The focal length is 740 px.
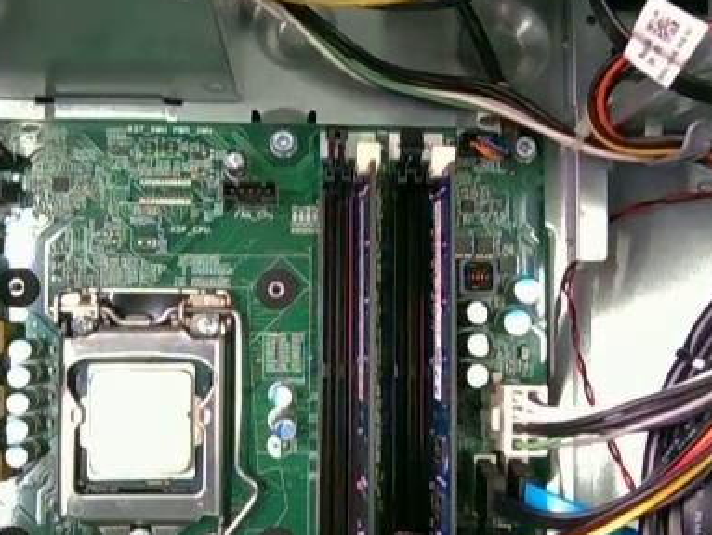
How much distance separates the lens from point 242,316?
21.6cm

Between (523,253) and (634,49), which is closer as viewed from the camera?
(634,49)

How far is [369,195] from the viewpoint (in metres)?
0.194

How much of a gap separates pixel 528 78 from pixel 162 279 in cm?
13.2

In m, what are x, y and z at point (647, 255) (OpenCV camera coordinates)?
(0.096, -0.004, 0.244)

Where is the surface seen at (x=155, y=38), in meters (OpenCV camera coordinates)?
(-0.049, -0.056, 0.180)

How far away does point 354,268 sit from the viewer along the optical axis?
0.216 meters

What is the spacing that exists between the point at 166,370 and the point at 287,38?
0.110 meters

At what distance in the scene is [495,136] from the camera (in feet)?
0.729

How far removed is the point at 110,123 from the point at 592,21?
153 mm

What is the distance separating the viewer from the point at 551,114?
0.239 m

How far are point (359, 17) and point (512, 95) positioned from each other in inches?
2.20

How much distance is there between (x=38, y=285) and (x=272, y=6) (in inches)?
4.16

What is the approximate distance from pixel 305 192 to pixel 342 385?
0.191ft

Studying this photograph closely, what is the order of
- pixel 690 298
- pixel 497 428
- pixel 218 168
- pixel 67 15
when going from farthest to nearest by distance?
pixel 690 298 > pixel 218 168 > pixel 497 428 > pixel 67 15

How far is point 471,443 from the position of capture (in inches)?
8.51

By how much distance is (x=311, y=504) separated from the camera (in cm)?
21.3

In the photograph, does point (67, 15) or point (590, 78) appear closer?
point (67, 15)

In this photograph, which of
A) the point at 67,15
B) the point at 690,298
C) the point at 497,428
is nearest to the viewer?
the point at 67,15

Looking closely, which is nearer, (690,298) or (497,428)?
(497,428)

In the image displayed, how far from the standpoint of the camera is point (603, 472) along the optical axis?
9.04 inches

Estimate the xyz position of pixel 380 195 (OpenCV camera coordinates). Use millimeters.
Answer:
(7, -21, 217)

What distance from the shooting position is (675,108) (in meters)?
0.217
